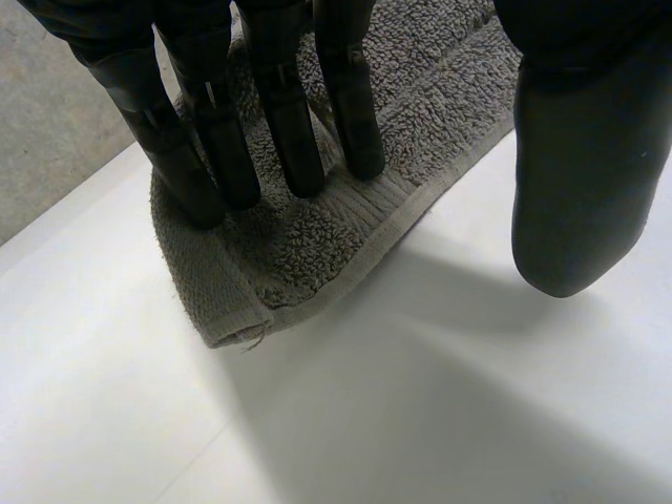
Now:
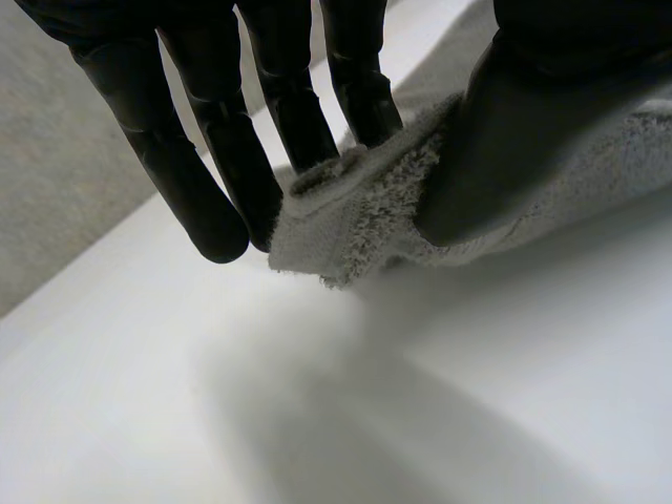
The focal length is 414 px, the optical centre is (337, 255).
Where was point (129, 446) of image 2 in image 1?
[93, 359]
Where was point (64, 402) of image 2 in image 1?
[34, 321]
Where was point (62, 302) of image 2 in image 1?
[49, 231]
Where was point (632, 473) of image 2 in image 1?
out of view
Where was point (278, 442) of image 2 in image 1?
[266, 342]
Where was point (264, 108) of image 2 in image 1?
hidden
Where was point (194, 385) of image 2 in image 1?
[172, 291]
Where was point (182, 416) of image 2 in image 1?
[154, 323]
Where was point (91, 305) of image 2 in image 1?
[76, 228]
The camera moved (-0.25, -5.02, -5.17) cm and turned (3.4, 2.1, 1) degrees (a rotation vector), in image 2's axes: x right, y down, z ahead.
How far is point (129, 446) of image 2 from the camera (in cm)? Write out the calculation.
Same point in image 1: (93, 359)
Lens distortion: small
Without the rotation = (93, 359) rotated by (-3.4, -2.1, -1) degrees = (70, 393)
Disparity in x = 70 - 129 = -59 px
Pixels from centre = 70 - 337 = -267 px
Depth = (focal length · move right - pixels from centre · move ahead) / disparity = (414 · (-0.25) - (-267) · (-5.17)) / (-59) = (-103.5 - 1380.39) / (-59) = -1483.89 / (-59) = 25.2 cm
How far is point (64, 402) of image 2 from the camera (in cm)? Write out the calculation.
Same point in image 1: (34, 321)
Lens distortion: small
Without the rotation = (34, 321) rotated by (-3.4, -2.1, -1) degrees = (8, 354)
Disparity in x = 8 - 64 = -56 px
Pixels from centre = 8 - 337 = -329 px
Depth = (focal length · move right - pixels from centre · move ahead) / disparity = (414 · (-0.25) - (-329) · (-5.17)) / (-56) = (-103.5 - 1700.93) / (-56) = -1804.43 / (-56) = 32.2 cm
